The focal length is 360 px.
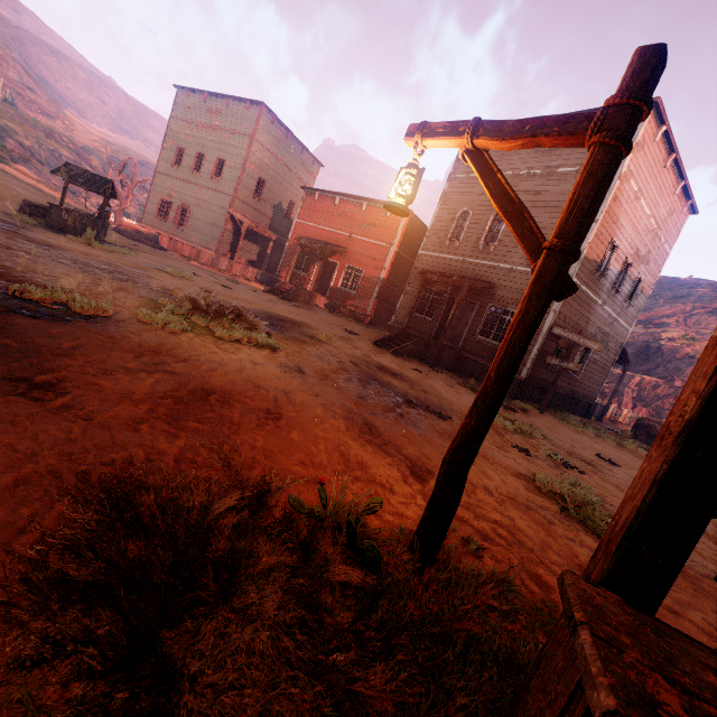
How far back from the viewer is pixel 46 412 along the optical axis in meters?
2.57

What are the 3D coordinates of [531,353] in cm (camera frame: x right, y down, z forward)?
(653, -19, 1352)

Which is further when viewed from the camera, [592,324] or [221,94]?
[221,94]

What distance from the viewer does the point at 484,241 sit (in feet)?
53.2

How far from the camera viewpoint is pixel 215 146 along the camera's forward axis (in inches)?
976

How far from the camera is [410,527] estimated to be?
2764 millimetres

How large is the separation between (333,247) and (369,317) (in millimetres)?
4546

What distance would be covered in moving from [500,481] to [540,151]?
608 inches

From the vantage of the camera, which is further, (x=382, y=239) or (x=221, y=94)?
(x=221, y=94)

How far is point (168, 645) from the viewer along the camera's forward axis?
122 centimetres

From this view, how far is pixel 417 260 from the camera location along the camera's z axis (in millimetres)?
19031

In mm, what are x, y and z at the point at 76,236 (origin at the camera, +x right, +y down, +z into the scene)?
(-10180, -4392, 12953)

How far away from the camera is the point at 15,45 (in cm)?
6706

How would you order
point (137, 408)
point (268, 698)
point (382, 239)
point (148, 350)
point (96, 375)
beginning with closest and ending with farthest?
point (268, 698) → point (137, 408) → point (96, 375) → point (148, 350) → point (382, 239)

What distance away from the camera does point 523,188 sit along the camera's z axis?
15.1 meters

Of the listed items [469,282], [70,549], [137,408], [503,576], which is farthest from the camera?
[469,282]

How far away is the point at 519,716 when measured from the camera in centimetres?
119

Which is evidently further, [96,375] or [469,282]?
[469,282]

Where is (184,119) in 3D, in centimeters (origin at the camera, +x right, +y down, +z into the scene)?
(-1257, -1725, 2586)

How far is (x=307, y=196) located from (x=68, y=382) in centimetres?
2336

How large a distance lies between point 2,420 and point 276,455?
1.87 meters

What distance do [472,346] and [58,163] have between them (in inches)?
1860

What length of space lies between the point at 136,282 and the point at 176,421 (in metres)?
6.68
